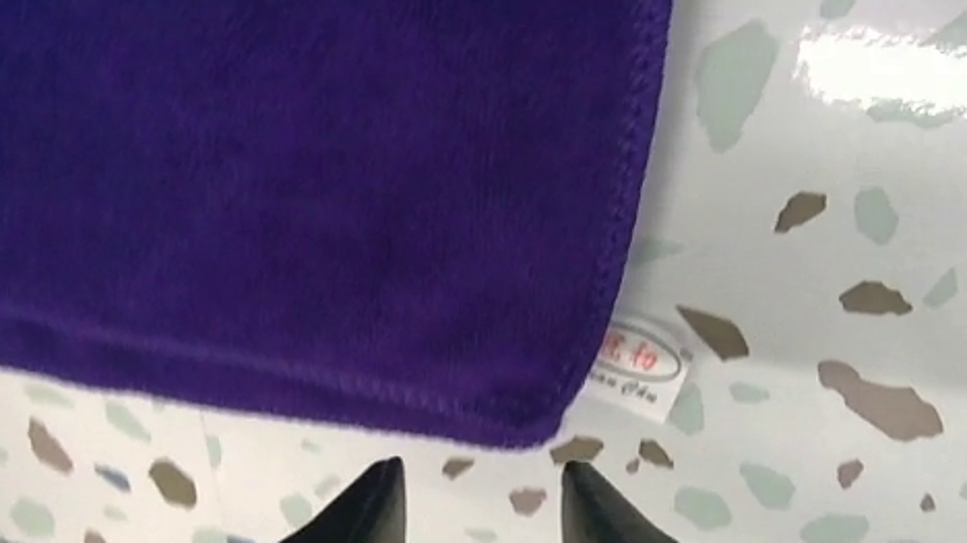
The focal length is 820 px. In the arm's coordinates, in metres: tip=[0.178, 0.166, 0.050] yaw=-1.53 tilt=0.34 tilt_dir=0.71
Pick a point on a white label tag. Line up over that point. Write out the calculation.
White label tag: pixel (641, 366)
Where the gripper would land: (517, 381)
Error right in the picture ≈ 0.026 m
Error up in the picture ≈ -0.001 m
Picture right, in the arm's axes = (cos(yaw), sin(yaw)) = (cos(-1.53), sin(-1.53)) = (0.041, -0.999)
Picture up, in the arm's axes = (-sin(yaw), cos(yaw)) = (0.999, 0.041)
Move = error right × picture right + error up × picture up = 0.026 × (0.041, -0.999) + (-0.001) × (0.999, 0.041) = (0.000, -0.026) m
New position = tip + move = (0.178, 0.166) + (0.000, -0.026) = (0.178, 0.140) m
Length of the move = √(0.000² + (-0.026)²) = 0.026 m
Lined up before moving (within 0.02 m)? 0.026 ≥ 0.02, so no
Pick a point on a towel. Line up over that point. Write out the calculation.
Towel: pixel (288, 145)
Where the gripper would land: (517, 381)
Error right in the picture ≈ -0.047 m
Error up in the picture ≈ 0.047 m
Picture right, in the arm's axes = (cos(yaw), sin(yaw)) = (cos(-1.53), sin(-1.53)) = (0.041, -0.999)
Picture up, in the arm's axes = (-sin(yaw), cos(yaw)) = (0.999, 0.041)
Move = error right × picture right + error up × picture up = -0.047 × (0.041, -0.999) + 0.047 × (0.999, 0.041) = (0.045, 0.049) m
New position = tip + move = (0.178, 0.166) + (0.045, 0.049) = (0.223, 0.215) m
Length of the move = √(0.045² + 0.049²) = 0.067 m
Lined up before moving (within 0.02 m)? 0.067 ≥ 0.02, so no
